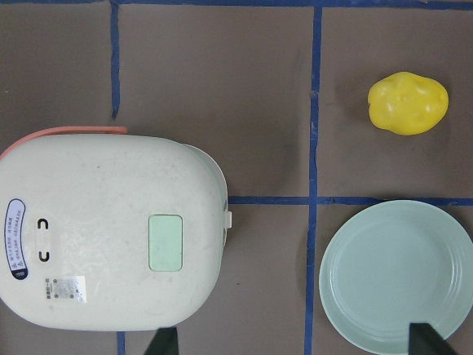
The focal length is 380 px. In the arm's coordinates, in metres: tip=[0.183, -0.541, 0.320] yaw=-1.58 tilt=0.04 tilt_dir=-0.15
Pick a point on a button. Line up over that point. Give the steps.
Button: pixel (165, 228)
Where the gripper would land: (271, 227)
Error right in the image: about -0.086 m
Error up in the image: about 0.028 m
Image right, in the arm's axes = (cos(yaw), sin(yaw)) = (cos(-1.58), sin(-1.58)) = (-0.009, -1.000)
Image up, in the arm's axes = (-sin(yaw), cos(yaw)) = (1.000, -0.009)
Move = error right * image right + error up * image up = -0.086 * (-0.009, -1.000) + 0.028 * (1.000, -0.009) = (0.029, 0.086) m
New position = tip + move = (0.183, -0.541) + (0.029, 0.086) = (0.212, -0.455) m
Length of the move = sqrt(0.029^2 + 0.086^2) = 0.091 m
Lined up before the move (within 0.02 m)? 0.091 >= 0.02, so no
